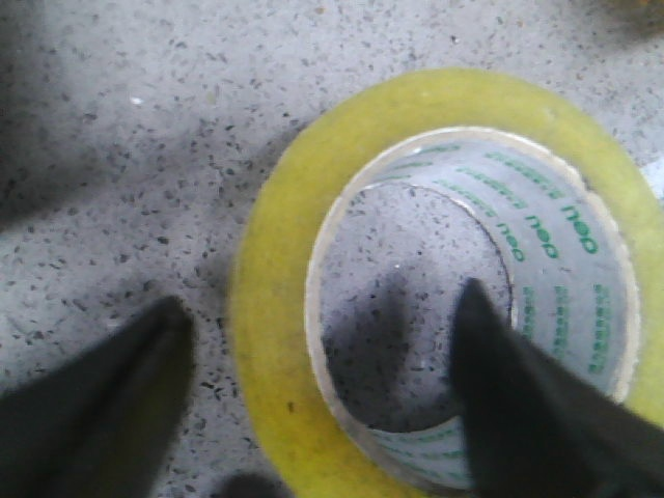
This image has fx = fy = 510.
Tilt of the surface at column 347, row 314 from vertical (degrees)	90
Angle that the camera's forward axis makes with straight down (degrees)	16
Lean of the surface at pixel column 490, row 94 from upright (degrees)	87
